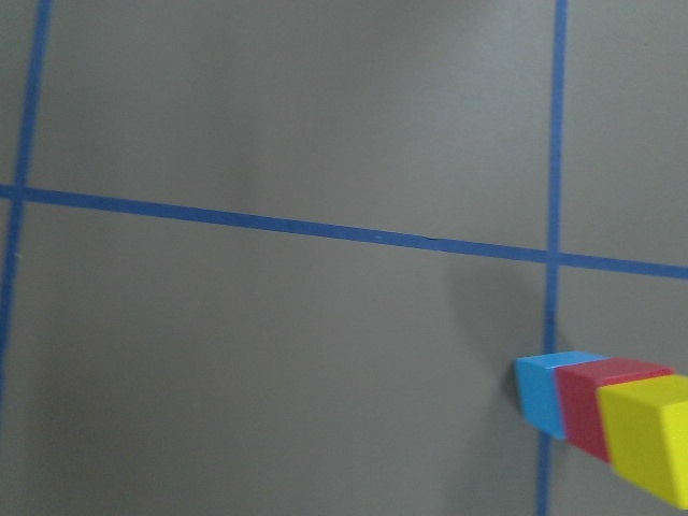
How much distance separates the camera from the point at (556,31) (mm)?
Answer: approx. 406 mm
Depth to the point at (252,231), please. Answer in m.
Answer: approx. 0.371 m
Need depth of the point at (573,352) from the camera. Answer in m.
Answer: approx. 0.366 m
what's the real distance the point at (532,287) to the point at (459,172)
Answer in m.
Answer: approx. 0.106 m
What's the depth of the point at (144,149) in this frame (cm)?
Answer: approx. 38.1 cm
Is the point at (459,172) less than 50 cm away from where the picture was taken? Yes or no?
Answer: yes
